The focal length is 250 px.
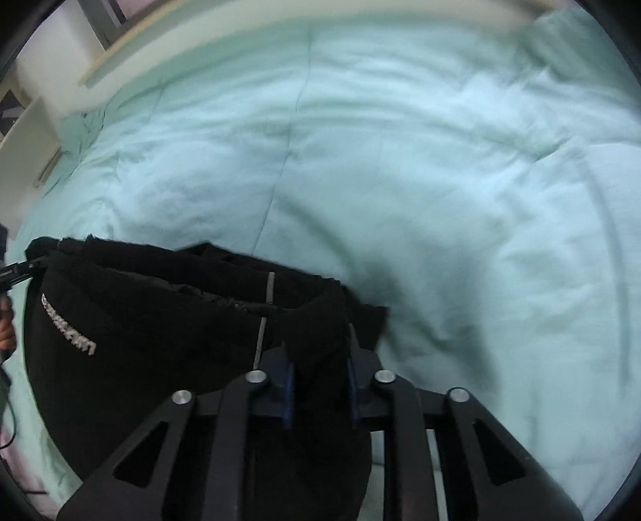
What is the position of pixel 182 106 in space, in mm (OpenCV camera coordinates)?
(-264, -305, 346)

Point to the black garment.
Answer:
[152, 353]

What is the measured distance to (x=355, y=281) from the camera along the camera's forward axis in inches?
7.60

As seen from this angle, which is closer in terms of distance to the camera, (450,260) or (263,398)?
(263,398)

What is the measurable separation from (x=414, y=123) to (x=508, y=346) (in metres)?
0.248

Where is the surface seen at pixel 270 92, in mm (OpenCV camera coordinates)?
(-75, -264, 303)

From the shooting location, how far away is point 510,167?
0.194 metres

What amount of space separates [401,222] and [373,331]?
0.311 feet

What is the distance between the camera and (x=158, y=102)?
0.373 meters

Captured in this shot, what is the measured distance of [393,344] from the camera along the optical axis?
17.1 cm

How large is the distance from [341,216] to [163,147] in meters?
0.332

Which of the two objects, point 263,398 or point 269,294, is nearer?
point 263,398

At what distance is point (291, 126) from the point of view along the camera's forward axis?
0.270 metres

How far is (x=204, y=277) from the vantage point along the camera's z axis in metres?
0.178

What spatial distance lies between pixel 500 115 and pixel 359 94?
196mm

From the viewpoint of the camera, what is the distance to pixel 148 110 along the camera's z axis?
0.373 meters

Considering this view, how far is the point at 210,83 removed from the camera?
13.66 inches

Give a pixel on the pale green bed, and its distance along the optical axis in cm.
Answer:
(441,180), 20.5 cm

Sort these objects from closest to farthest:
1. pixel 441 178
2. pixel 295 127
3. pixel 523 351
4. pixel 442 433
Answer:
1. pixel 442 433
2. pixel 523 351
3. pixel 441 178
4. pixel 295 127
